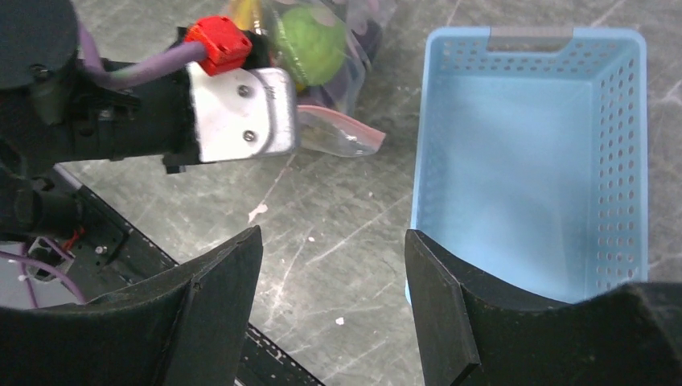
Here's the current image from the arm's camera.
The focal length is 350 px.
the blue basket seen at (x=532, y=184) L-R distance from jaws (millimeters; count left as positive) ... -224
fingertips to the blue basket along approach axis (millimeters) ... 190
